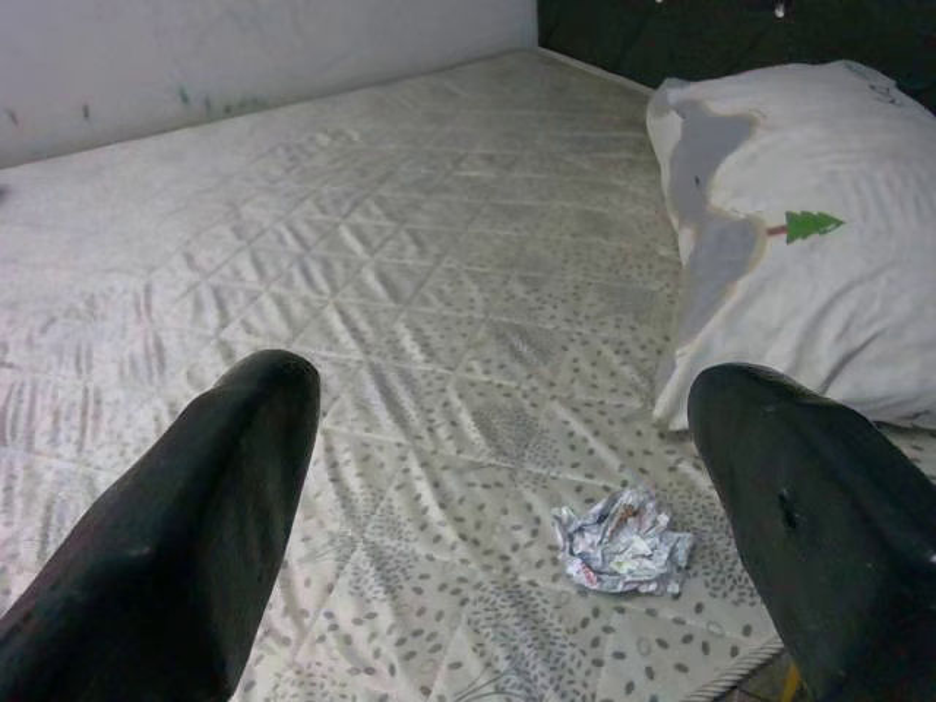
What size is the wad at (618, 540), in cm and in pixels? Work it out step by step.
Actual size ≈ 9.4 cm
Opposite edges: (558, 537), (692, 544)
Size in pixels = sqrt((692 - 558)^2 + (544 - 537)^2) = 134 px
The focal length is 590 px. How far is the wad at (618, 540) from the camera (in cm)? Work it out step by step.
Distance from the camera = focal length * actual size / size in pixels = 590 * 9.4 / 134 = 41.4 cm
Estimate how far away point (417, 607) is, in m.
0.415
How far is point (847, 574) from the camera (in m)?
0.063
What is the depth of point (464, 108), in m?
1.165
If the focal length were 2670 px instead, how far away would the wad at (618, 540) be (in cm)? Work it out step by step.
Distance from the camera = focal length * actual size / size in pixels = 2670 * 9.4 / 134 = 187.3 cm
